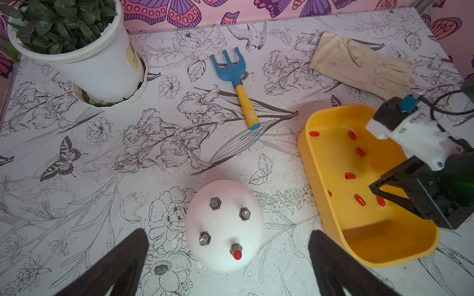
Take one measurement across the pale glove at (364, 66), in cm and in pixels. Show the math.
Physical size ≈ 25.0 cm
Edges: (316, 48), (413, 86)
Size in pixels = √((413 − 316)² + (86 − 48)²) = 104 px
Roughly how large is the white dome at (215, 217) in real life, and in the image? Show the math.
Physical size ≈ 10.7 cm
Edges: (194, 196), (254, 256)
Size in pixels = √((254 − 194)² + (256 − 196)²) = 85 px
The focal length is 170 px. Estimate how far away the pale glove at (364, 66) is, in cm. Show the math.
Depth = focal length × physical size ÷ size in pixels = 170 × 25.0 ÷ 104 = 40.9 cm
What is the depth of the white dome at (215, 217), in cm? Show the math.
Depth = focal length × physical size ÷ size in pixels = 170 × 10.7 ÷ 85 = 21.4 cm
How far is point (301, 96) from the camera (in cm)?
40.1
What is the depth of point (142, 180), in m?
0.329
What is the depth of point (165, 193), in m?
0.323
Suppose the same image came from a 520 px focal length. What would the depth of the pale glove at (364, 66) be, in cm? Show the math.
Depth = focal length × physical size ÷ size in pixels = 520 × 25.0 ÷ 104 = 125.0 cm
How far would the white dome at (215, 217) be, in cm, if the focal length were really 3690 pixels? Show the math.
Depth = focal length × physical size ÷ size in pixels = 3690 × 10.7 ÷ 85 = 464.5 cm
